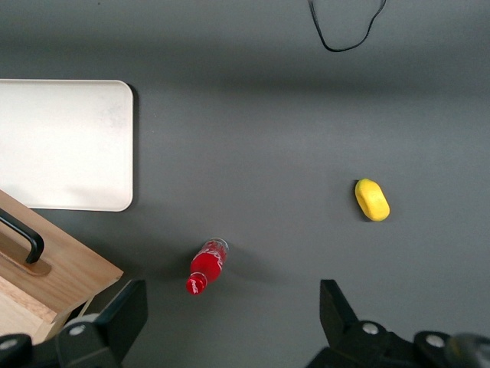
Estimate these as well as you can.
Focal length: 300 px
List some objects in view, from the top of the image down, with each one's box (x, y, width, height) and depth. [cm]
white tray: [0, 80, 132, 132]; 61.9 cm
yellow mango: [354, 179, 36, 43]; 54.4 cm
wooden box: [0, 190, 122, 153]; 35.8 cm
red soda bottle: [186, 238, 43, 57]; 48.3 cm

